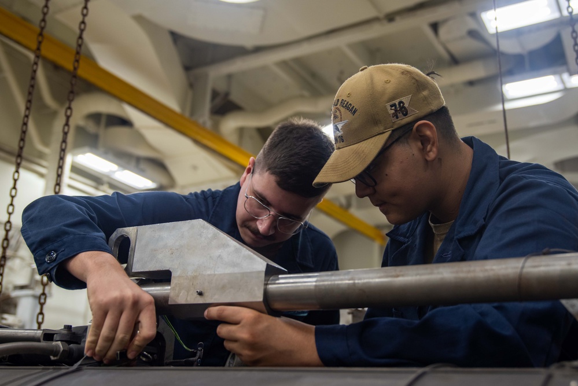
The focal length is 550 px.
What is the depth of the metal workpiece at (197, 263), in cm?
99.0
